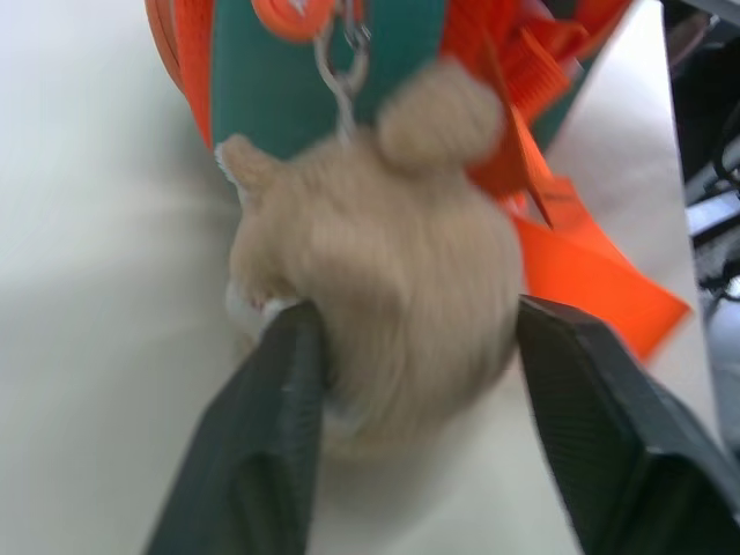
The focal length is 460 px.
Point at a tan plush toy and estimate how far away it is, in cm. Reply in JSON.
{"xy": [371, 226], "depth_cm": 8.5}
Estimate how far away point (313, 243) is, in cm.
8.4
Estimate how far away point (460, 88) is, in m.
0.09
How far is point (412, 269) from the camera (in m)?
0.08
